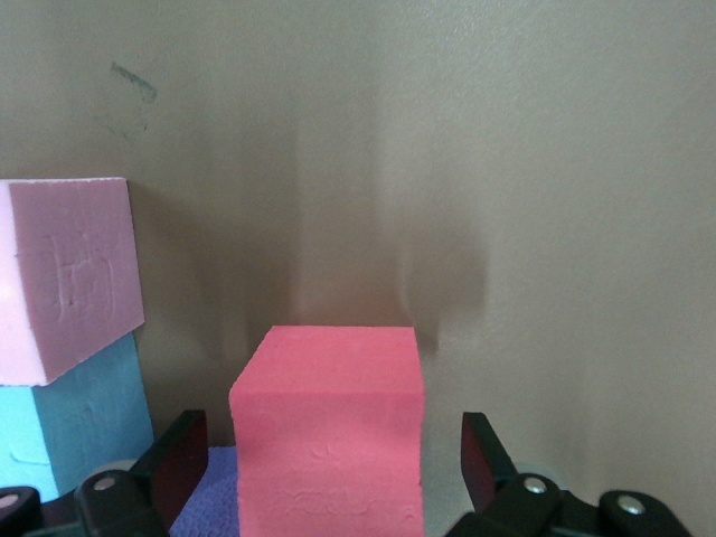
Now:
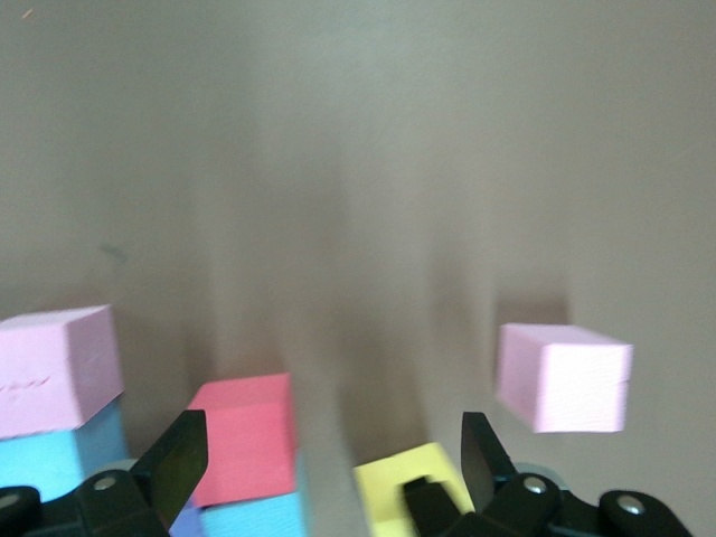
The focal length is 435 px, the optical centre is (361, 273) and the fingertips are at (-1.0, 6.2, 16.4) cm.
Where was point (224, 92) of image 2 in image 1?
out of view
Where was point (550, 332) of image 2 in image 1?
out of view
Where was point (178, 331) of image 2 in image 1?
[237, 232]
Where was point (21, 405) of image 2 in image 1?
out of view
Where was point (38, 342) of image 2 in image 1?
out of view
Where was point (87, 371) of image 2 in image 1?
[66, 286]
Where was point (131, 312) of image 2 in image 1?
[163, 193]
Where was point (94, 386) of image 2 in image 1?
[81, 313]
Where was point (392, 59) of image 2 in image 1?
out of view
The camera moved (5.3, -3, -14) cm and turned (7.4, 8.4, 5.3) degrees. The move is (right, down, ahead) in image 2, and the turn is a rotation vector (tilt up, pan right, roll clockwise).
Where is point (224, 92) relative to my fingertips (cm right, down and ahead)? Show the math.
Same point in image 1: out of view, so can't triangulate
Depth ≈ 30.2 cm
Right of the camera ≈ -9.6 cm
Down from the camera ≈ -12.7 cm
Offset = (right, down, depth) - fingertips = (-9.6, -12.7, 30.2) - (-1.0, 6.2, 16.4) = (-8.6, -18.9, 13.8) cm
If I closed now, would that point be between the fingertips? no
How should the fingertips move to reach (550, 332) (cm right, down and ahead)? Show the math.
Same point in image 1: out of view, so can't triangulate
Depth ≈ 32.4 cm
Right of the camera ≈ 14.2 cm
Down from the camera ≈ 4.5 cm
Offset = (right, down, depth) - fingertips = (14.2, 4.5, 32.4) - (-1.0, 6.2, 16.4) = (15.2, -1.7, 16.0) cm
If I closed now, would that point be between the fingertips? no
